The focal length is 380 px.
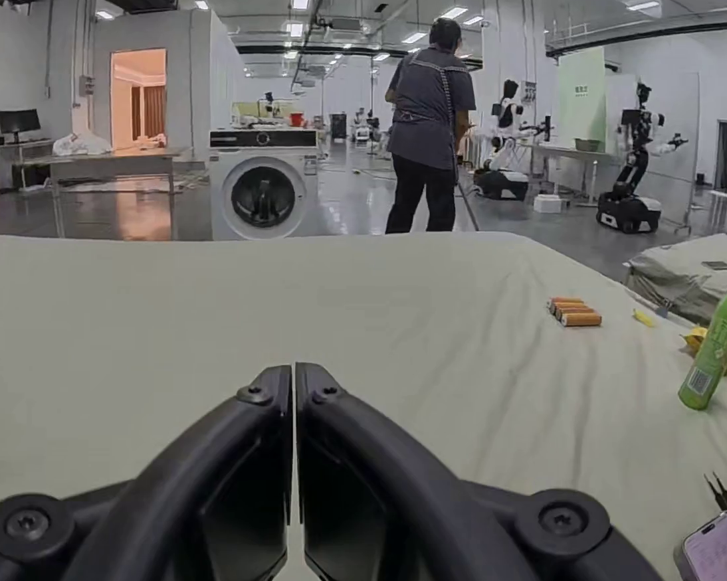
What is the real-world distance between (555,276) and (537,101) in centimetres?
687.8

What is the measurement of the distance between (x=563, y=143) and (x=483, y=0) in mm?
3453

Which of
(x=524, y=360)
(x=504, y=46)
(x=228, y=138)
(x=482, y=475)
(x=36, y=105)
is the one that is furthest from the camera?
(x=504, y=46)

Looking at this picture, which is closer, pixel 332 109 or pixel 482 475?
pixel 482 475

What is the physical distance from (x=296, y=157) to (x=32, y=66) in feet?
19.933

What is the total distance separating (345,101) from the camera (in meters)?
7.017

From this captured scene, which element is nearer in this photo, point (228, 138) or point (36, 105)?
point (228, 138)

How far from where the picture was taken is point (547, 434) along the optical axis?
37.2 centimetres

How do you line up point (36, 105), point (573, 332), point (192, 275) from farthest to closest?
point (36, 105) → point (192, 275) → point (573, 332)

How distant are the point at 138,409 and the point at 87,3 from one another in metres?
7.426

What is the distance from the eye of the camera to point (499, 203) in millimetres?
4486

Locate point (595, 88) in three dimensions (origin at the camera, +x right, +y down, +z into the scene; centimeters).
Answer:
(317.8, -238.8, 391.9)

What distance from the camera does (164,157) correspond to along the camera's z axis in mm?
1687

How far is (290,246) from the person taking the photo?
0.894 meters

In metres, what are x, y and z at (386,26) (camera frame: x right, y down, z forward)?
(0.733, -5.894, 7.143)

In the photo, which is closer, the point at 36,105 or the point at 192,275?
the point at 192,275

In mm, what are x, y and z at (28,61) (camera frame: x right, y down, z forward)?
(-5394, -3445, 3567)

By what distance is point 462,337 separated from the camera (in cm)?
55.5

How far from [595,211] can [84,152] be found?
5222mm

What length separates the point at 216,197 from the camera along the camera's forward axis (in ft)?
6.021

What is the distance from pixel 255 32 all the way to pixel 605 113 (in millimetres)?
7272

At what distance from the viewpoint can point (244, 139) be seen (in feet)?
5.707

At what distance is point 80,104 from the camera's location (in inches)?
178.61
